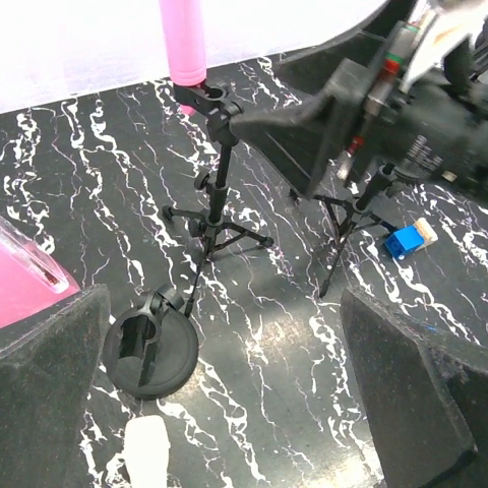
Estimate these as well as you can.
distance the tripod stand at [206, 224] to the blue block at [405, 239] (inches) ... 12
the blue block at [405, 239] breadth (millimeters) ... 48
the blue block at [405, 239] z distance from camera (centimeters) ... 58
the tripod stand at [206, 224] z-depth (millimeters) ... 478
